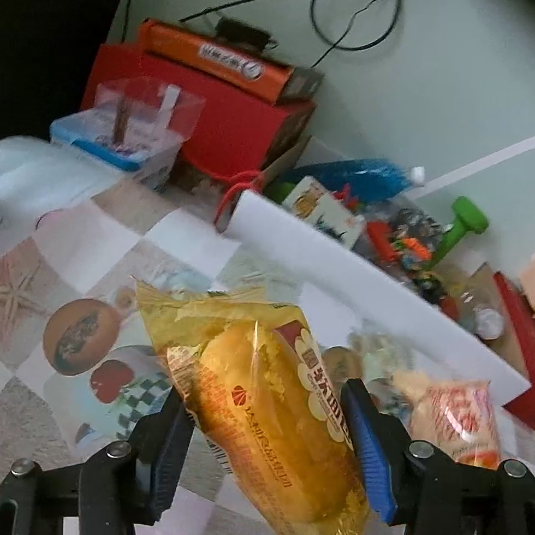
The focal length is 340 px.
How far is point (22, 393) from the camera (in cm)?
13.6
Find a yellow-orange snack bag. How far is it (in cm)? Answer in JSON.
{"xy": [247, 369], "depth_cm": 8.7}
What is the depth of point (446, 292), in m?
0.471
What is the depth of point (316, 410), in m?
0.091
